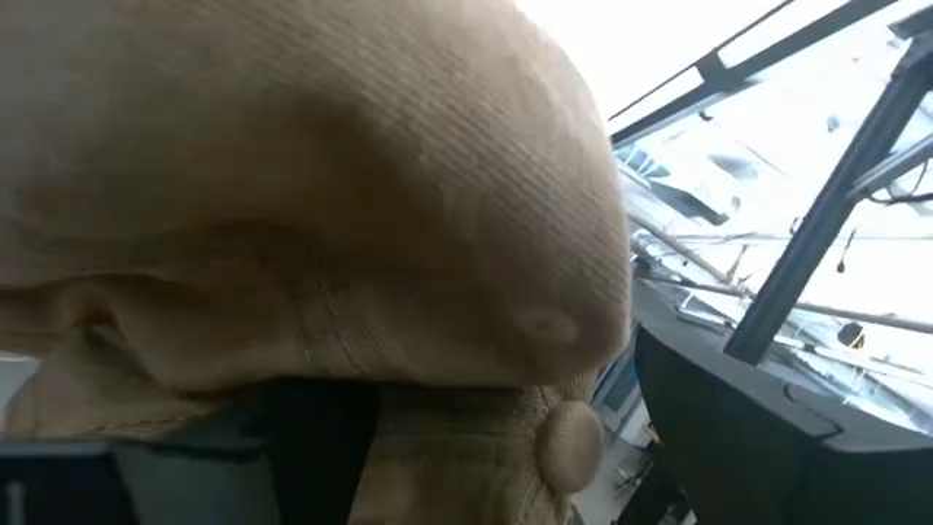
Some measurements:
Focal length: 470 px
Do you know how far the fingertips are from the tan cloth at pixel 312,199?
6.2 cm
